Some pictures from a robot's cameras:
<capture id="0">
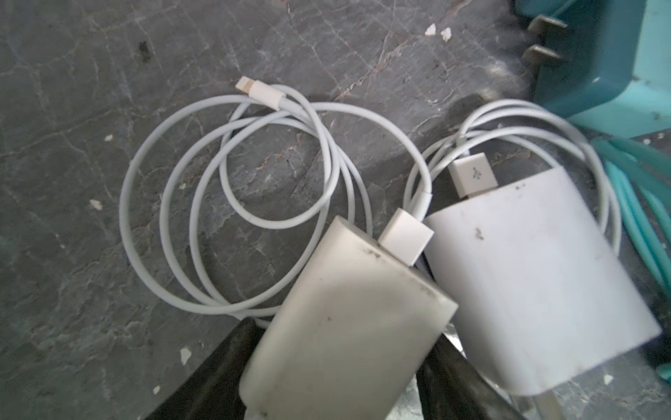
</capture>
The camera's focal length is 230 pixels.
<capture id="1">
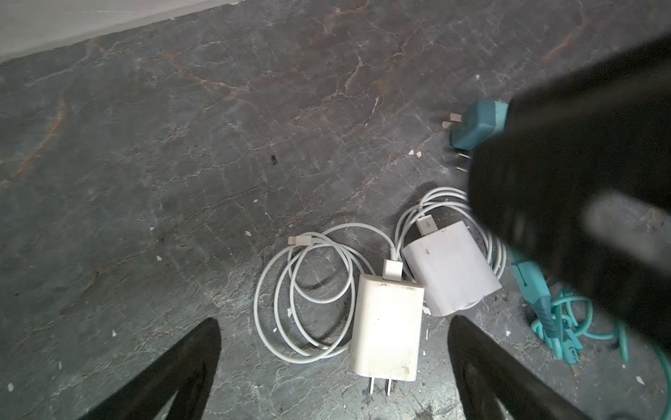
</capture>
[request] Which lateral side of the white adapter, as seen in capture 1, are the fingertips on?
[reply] left
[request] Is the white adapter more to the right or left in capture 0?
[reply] right
